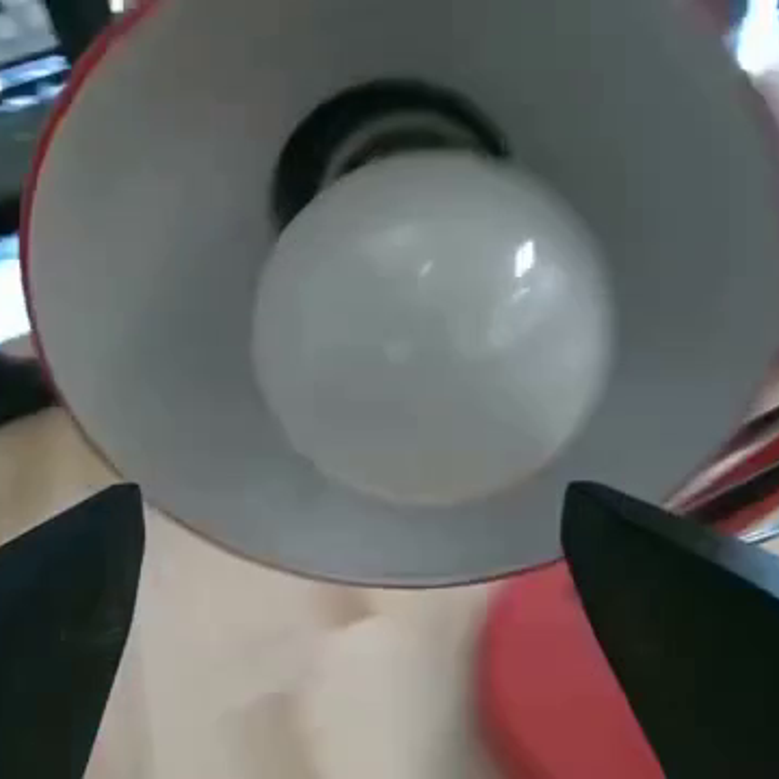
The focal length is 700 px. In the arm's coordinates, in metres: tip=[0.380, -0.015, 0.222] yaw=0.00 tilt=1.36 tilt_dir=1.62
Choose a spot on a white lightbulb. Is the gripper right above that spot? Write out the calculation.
White lightbulb: pixel (431, 345)
Where the gripper would land: below the image
Gap right in the image ≈ 0.016 m
Gap up in the image ≈ 0.012 m
Image right, in the arm's axes = (cos(yaw), sin(yaw)) = (cos(0.00), sin(0.00)) = (1.000, 0.000)
Image up, in the arm's axes = (-sin(yaw), cos(yaw)) = (0.000, 1.000)
Move = gap right * image right + gap up * image up = 0.016 * (1.000, 0.000) + 0.012 * (0.000, 1.000) = (0.016, 0.012) m
New position = tip + move = (0.380, -0.015) + (0.016, 0.012) = (0.396, -0.003) m
Length of the move = sqrt(0.016^2 + 0.012^2) = 0.02000 m
Lined up (within 0.02 m)? 0.02000 >= 0.02, so no
